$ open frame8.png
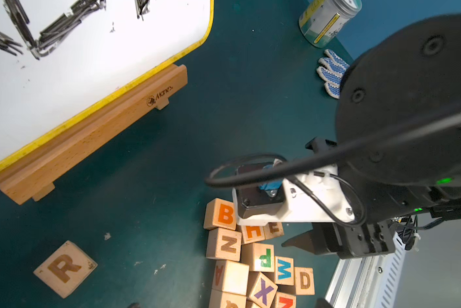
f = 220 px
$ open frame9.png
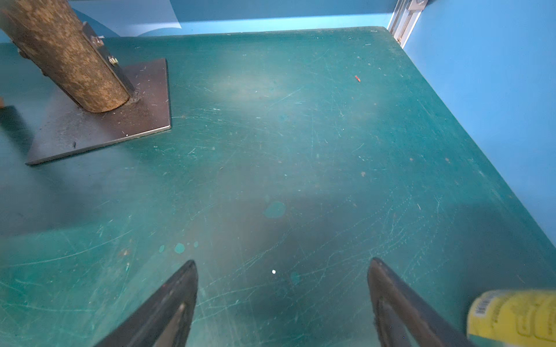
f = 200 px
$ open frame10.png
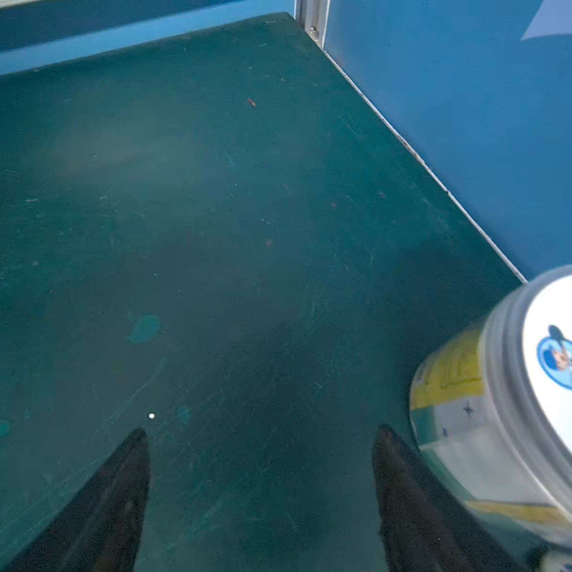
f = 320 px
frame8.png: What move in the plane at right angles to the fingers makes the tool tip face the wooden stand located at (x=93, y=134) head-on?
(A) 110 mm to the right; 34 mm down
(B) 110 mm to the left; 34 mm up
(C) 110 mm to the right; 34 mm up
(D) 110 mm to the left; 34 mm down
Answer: B
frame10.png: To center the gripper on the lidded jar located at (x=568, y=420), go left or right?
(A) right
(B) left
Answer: A
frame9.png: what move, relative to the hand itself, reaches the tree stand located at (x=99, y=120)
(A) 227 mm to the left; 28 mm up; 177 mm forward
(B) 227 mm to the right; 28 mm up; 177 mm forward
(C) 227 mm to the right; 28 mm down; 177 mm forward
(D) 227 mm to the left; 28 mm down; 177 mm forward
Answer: A
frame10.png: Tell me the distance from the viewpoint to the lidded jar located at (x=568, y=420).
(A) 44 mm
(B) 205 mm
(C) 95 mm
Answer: C
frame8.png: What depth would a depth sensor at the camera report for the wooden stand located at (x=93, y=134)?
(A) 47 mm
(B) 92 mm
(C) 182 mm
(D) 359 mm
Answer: C
